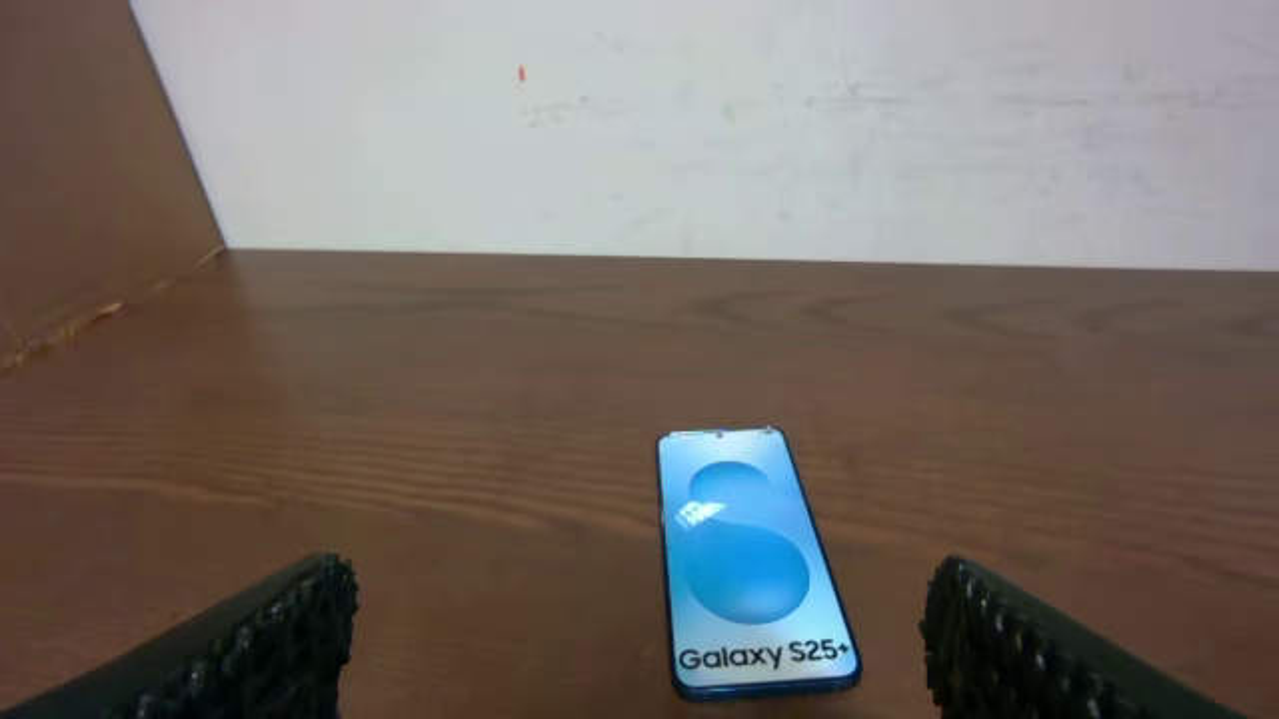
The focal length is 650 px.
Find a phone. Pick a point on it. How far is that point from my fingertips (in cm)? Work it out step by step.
Where the fingertips would meet: at (637, 590), depth ≈ 9.5 cm
Phone: at (756, 622), depth ≈ 27.0 cm
Forward = object depth − fingertip depth = 27.0 − 9.5 = 17.5 cm
Right of the fingertips ≈ 4.8 cm
Down from the fingertips ≈ 7.5 cm
Distance = √(forward² + right² + down²) = √(17.5² + 4.8² + 7.5²) = 19.6 cm
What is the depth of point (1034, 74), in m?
0.498
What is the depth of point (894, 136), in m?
0.534
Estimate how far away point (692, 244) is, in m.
0.608
